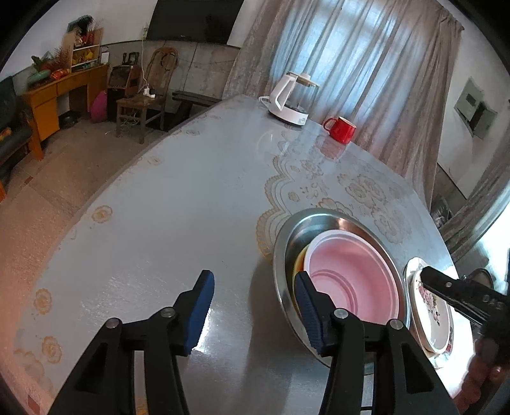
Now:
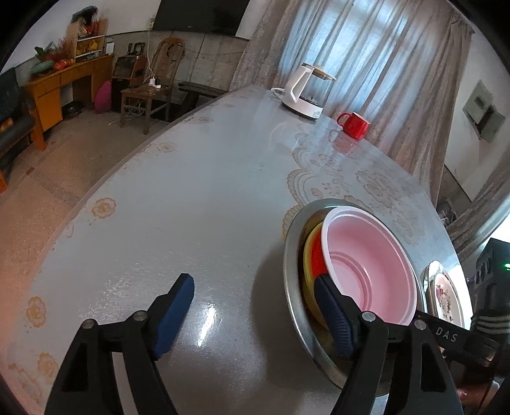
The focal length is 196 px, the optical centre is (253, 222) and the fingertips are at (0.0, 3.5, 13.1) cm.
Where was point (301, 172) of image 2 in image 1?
[280, 178]
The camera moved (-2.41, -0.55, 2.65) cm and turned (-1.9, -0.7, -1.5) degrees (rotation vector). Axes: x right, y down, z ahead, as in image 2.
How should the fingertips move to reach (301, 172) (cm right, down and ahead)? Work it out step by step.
In image 1: (280, 178)
Lens distortion: too large to triangulate
Estimated depth ≈ 29.3 cm
Right of the camera ≈ 7.5 cm
Down from the camera ≈ -7.8 cm
From the fingertips = (right, down, depth) − fingertips = (7.5, -7.8, 29.3) − (0.0, 3.5, 13.1) = (7.5, -11.3, 16.2) cm
Is that point where the fingertips would close? no
